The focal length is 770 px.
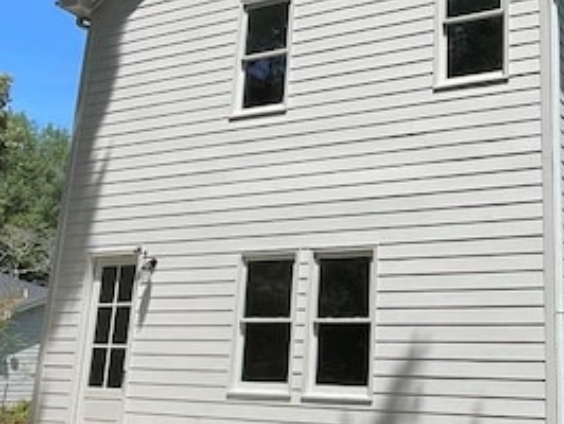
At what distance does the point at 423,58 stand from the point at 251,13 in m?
2.88

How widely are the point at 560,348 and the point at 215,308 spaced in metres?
4.15

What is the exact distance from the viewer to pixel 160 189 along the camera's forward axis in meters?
10.3

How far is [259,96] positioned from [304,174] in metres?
1.46

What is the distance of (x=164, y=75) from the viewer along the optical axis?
1072 cm

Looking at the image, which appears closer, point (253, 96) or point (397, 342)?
point (397, 342)

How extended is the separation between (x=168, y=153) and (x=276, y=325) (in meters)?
2.86

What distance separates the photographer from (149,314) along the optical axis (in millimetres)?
9935

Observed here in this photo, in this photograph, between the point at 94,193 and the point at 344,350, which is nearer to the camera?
the point at 344,350

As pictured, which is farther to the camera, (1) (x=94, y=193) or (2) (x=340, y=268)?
(1) (x=94, y=193)

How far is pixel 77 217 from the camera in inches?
439

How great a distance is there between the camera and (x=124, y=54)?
11322 millimetres

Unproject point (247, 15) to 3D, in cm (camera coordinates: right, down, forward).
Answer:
(-43, -258, 1014)

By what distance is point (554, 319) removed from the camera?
6824 millimetres

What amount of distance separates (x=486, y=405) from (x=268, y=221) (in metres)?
3.32

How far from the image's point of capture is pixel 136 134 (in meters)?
10.8

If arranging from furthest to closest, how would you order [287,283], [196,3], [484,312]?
[196,3] → [287,283] → [484,312]

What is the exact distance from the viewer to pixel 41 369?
36.4ft

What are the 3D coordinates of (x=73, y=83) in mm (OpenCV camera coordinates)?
(-3114, -1996, 12409)

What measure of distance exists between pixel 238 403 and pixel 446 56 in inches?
177

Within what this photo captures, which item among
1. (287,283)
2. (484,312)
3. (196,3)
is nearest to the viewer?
(484,312)

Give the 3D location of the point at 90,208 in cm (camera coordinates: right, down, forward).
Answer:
(-251, -7, 1099)

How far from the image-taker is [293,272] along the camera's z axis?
8785 millimetres
